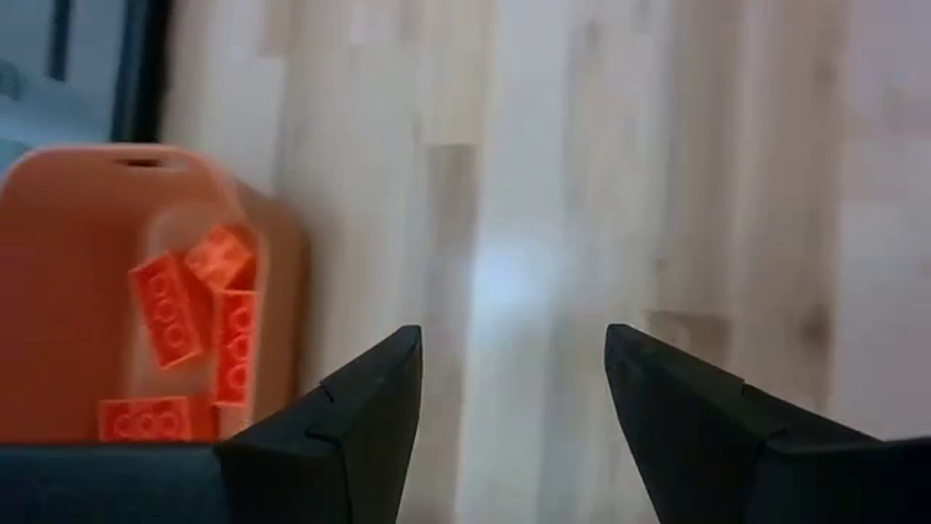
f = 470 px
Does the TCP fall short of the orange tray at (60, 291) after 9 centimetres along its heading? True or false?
true
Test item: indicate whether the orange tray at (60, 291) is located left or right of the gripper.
left
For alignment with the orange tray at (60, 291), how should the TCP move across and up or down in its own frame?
24.6 centimetres left and 5.0 centimetres down
